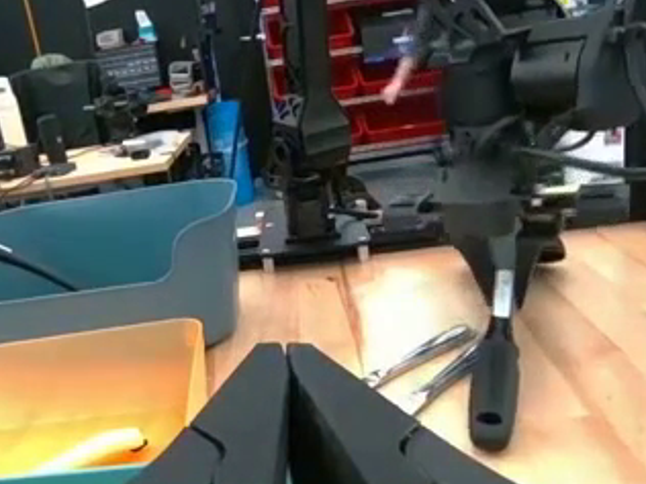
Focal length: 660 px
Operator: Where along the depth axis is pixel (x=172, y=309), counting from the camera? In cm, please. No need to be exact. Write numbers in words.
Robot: fifty-five centimetres
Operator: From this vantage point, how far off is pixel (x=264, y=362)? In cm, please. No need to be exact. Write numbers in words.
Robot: ten centimetres
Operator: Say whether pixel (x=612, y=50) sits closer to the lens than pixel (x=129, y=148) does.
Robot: yes
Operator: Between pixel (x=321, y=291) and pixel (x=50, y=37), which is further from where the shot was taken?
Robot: pixel (x=50, y=37)
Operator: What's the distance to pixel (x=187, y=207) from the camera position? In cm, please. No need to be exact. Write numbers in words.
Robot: sixty-eight centimetres
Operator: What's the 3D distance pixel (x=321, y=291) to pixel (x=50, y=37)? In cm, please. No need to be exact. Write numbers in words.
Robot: four hundred thirty centimetres
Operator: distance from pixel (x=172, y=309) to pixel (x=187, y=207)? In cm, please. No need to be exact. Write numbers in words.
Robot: sixteen centimetres
